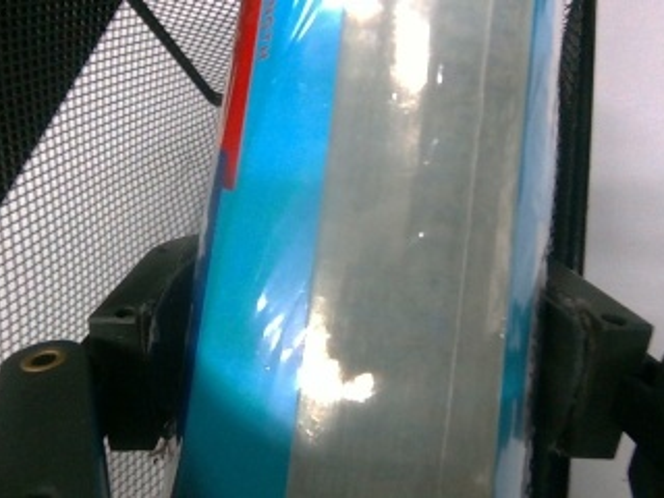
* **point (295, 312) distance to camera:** 7cm
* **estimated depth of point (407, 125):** 7cm
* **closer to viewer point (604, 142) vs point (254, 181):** Point (254, 181)
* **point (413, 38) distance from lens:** 7cm
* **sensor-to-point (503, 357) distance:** 7cm
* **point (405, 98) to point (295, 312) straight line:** 3cm
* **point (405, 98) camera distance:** 7cm
